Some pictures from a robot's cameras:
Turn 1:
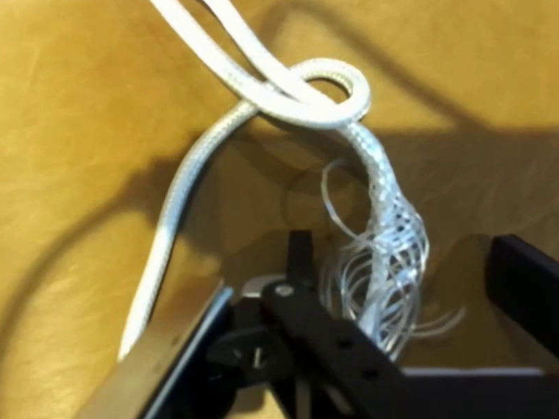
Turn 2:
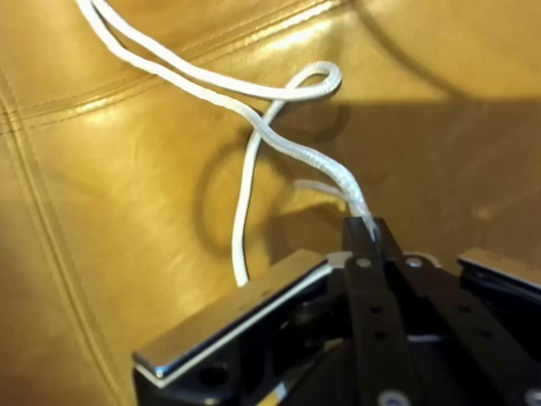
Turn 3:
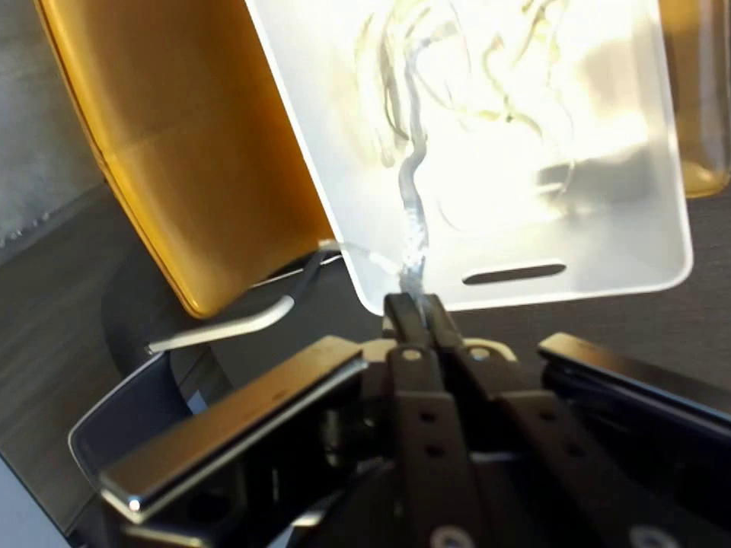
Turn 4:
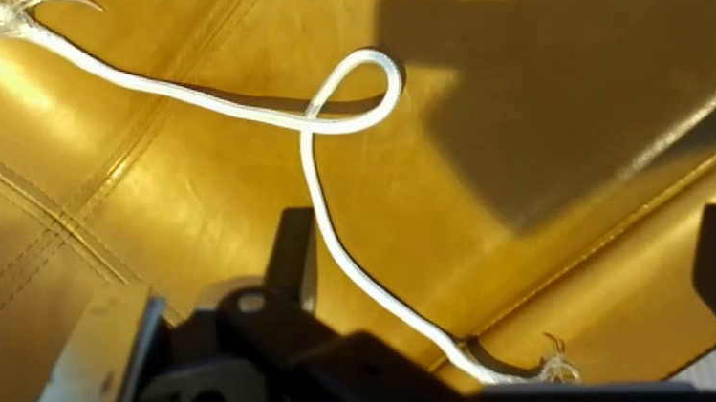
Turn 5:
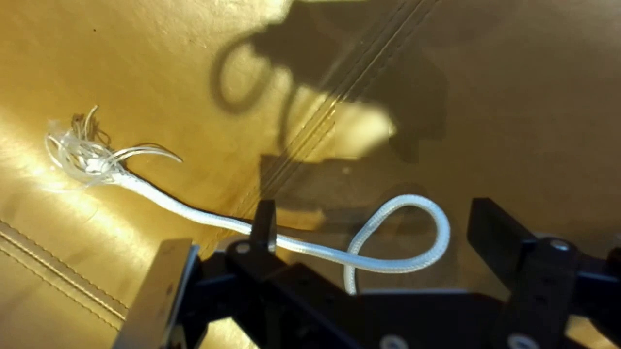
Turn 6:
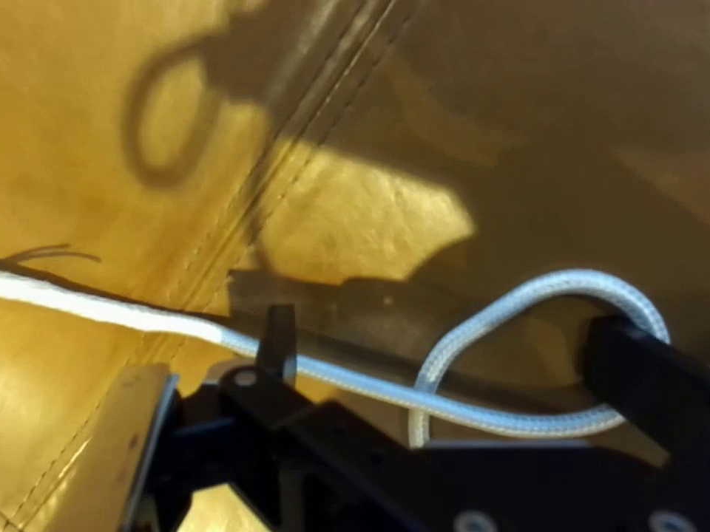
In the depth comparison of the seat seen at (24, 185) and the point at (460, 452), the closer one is the point at (460, 452).
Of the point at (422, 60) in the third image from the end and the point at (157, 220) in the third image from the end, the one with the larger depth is the point at (157, 220) in the third image from the end.
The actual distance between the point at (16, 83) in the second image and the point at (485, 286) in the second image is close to 279 millimeters.
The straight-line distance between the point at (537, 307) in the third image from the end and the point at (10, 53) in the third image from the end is 309 millimeters.
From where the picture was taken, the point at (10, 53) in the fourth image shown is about 374 millimeters away.
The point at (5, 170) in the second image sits 254 millimeters from the camera.
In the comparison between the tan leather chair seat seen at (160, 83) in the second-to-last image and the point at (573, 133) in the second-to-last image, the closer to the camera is the point at (573, 133) in the second-to-last image.
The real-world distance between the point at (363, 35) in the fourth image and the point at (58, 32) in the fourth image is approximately 161 millimeters.
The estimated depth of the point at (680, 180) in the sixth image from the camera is 138 millimeters.
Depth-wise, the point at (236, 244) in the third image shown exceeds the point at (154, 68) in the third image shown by 81 millimeters.
